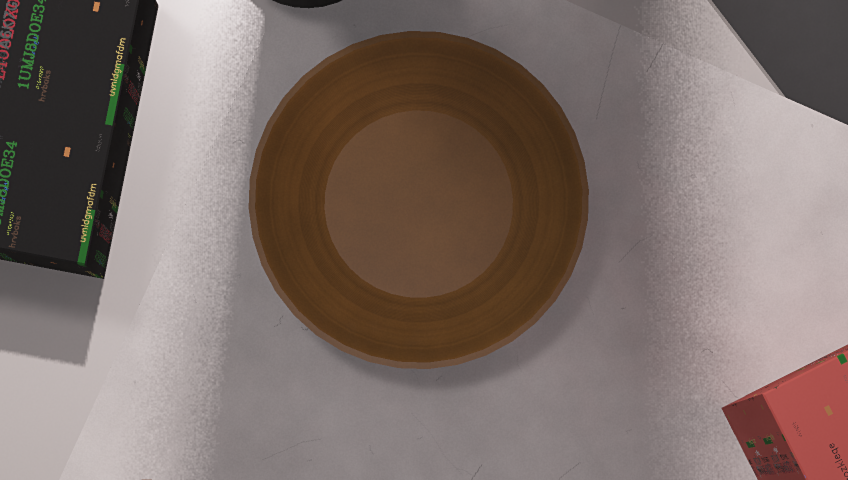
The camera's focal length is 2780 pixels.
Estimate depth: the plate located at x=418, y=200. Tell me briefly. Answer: It's about 1.31 m away.
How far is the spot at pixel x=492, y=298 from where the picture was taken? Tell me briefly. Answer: The spot at pixel x=492, y=298 sits about 1.30 m away.
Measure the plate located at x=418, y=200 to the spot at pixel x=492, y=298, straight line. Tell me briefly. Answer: Roughly 0.06 m.
